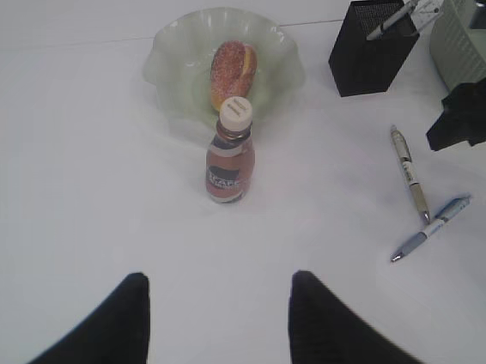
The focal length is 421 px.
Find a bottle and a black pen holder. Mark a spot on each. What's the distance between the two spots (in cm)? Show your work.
Bottle: at (230, 154), depth ≈ 45.0 cm
Black pen holder: at (370, 55), depth ≈ 55.2 cm
Gap across the image ≈ 23.1 cm
Depth gap = 55.2 - 45.0 = 10.2 cm
Distance = sqrt(gap across the image^2 + depth gap^2) = sqrt(23.1^2 + 10.2^2) = 25.3 cm
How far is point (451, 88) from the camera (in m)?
0.62
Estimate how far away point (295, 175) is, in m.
0.57
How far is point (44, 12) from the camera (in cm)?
68.7
